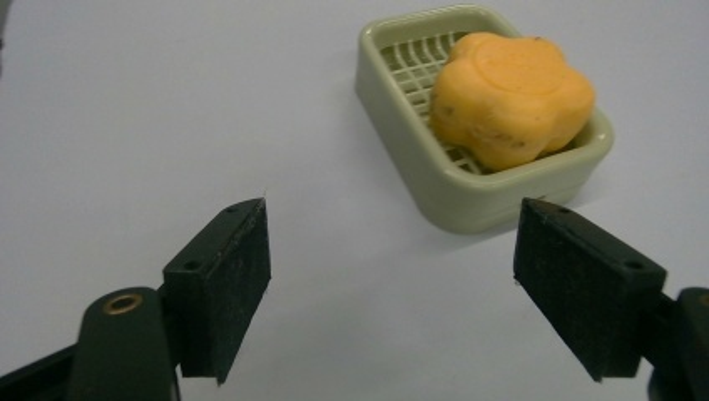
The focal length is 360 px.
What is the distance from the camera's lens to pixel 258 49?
0.773 ft

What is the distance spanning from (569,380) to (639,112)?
16.4cm

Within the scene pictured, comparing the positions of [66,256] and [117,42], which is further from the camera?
[117,42]

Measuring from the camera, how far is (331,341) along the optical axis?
0.136 meters

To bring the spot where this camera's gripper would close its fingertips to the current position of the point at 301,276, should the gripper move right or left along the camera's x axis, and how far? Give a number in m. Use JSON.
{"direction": "left", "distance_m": 0.031}

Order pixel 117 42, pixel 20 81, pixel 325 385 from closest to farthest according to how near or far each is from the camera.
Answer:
pixel 325 385, pixel 20 81, pixel 117 42

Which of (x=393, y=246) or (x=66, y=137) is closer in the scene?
(x=393, y=246)

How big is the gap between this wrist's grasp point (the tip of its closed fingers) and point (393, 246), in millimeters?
47

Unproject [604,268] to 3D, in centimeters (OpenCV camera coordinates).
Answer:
(4.7, 1.3, 6.8)

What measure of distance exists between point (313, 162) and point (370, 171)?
0.029m

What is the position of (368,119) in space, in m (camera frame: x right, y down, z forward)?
(0.008, -0.045, 0.201)

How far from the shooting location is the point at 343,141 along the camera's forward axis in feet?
0.628

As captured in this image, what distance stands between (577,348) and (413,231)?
0.298 ft

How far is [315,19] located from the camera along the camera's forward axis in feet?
0.839

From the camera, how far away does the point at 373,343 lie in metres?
0.135

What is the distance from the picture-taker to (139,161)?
18.3 cm

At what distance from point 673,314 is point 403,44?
0.182 m

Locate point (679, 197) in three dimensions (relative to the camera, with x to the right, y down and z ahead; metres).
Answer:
(0.157, -0.001, 0.174)

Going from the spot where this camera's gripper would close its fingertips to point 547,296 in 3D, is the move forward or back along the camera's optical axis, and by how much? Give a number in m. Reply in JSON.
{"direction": "back", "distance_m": 0.029}

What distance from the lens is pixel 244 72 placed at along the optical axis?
223 millimetres

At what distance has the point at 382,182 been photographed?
0.580ft

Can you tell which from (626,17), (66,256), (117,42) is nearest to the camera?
(66,256)

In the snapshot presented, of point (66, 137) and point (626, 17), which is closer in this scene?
point (66, 137)

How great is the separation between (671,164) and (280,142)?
203 millimetres

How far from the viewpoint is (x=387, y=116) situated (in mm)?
178

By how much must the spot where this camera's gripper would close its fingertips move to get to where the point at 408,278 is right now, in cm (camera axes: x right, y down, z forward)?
(1.3, 2.4, 3.6)

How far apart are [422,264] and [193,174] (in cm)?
11.8
